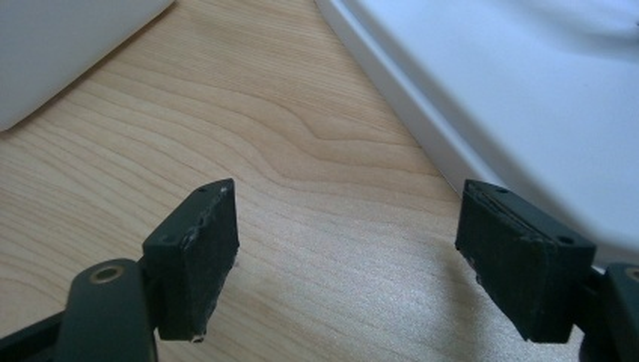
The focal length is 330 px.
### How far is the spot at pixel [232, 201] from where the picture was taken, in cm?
Its depth is about 9.5 centimeters.

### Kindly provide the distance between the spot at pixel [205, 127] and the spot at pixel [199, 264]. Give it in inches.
It's about 4.3 inches.

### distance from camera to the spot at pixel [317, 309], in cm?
Around 11.0 centimeters.

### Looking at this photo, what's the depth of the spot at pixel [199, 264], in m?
Maybe 0.071 meters.

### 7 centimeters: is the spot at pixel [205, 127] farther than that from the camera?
Yes.

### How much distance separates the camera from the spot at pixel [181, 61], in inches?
It's about 7.8 inches away.

